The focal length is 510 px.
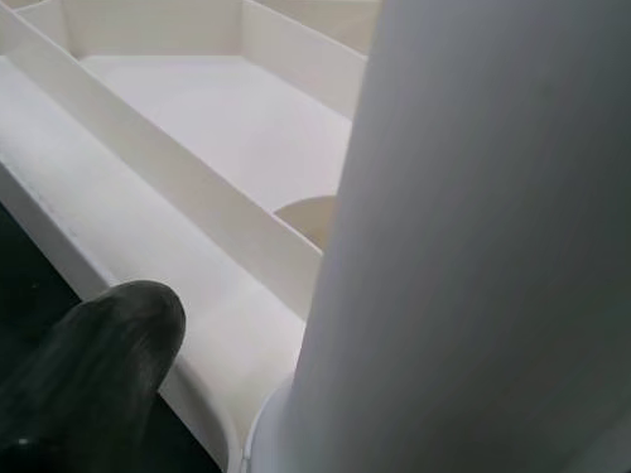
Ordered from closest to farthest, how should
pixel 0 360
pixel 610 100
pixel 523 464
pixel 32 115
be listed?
pixel 610 100 < pixel 523 464 < pixel 0 360 < pixel 32 115

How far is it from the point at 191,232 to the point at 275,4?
5.80 inches

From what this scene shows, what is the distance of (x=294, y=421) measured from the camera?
2.97 inches

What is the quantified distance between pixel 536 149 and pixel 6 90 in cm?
23.7

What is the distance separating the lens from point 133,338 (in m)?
0.07

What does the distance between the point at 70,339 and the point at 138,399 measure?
1.2cm

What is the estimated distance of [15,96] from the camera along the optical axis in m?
0.21

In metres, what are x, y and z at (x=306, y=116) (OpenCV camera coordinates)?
(-0.005, -0.054, 0.229)

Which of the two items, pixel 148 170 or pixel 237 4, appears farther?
pixel 237 4

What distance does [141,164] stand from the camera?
180 millimetres

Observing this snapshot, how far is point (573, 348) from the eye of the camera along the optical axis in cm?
5.1

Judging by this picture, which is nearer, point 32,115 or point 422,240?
point 422,240

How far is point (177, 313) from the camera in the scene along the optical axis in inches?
3.60

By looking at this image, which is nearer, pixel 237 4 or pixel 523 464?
pixel 523 464

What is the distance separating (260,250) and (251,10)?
5.93 inches

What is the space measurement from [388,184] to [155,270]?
0.11 m

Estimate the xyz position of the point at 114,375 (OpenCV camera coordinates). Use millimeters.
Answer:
(-26, 18, 65)

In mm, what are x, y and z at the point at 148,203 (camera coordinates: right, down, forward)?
(-59, -12, 174)

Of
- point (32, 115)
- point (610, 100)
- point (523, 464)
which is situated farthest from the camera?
point (32, 115)

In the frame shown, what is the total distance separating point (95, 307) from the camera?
0.07 meters

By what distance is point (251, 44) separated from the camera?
0.836 feet

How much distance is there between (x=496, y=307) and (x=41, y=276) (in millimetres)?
139

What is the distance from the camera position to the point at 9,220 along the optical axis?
0.16 m
